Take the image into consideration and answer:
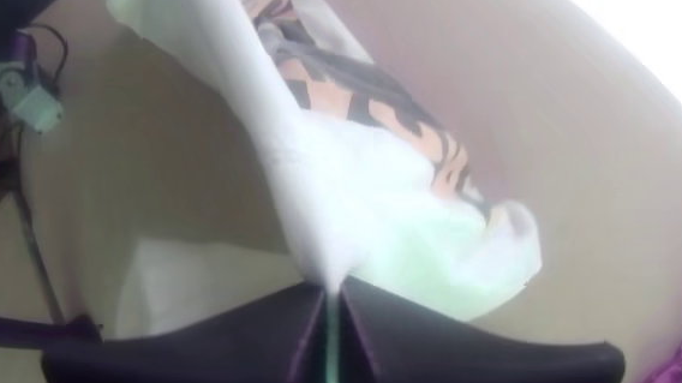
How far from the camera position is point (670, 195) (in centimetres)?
35.6

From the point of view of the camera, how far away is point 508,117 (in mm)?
408

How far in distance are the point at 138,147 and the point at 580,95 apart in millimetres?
517

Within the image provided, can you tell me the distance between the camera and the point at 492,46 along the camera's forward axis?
1.448 ft

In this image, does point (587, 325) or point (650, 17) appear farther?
point (650, 17)

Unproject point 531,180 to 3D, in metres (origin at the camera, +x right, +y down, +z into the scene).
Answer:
(0.190, -0.010, 0.382)

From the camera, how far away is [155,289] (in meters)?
0.382

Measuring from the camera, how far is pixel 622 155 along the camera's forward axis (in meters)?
0.379

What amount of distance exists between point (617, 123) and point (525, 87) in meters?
0.122

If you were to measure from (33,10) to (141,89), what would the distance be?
17.03 inches

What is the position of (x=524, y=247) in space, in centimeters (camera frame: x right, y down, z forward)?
(17.0, 5.3, 35.4)

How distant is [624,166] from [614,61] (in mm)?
148

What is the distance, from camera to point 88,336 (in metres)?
0.363

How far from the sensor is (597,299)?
33.4cm

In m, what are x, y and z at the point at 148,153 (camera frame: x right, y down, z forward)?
(-0.221, -0.043, 0.437)

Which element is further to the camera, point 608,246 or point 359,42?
point 359,42

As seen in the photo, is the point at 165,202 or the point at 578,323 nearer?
the point at 578,323

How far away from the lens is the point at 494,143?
40.0 cm

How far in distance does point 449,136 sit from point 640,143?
23.6 cm

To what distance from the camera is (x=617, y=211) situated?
0.360m

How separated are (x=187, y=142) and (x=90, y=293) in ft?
0.674
